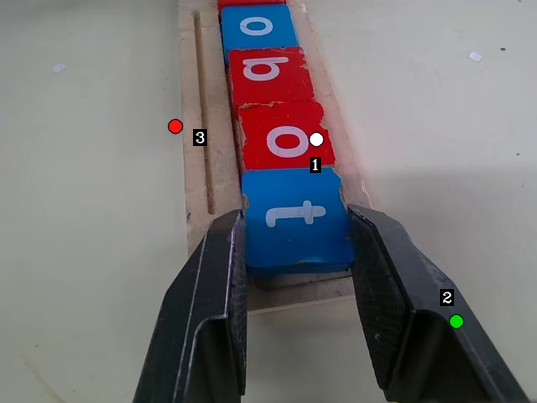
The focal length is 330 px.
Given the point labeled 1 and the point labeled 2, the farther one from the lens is the point labeled 1.
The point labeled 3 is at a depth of 129mm.
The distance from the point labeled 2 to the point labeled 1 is 67mm.
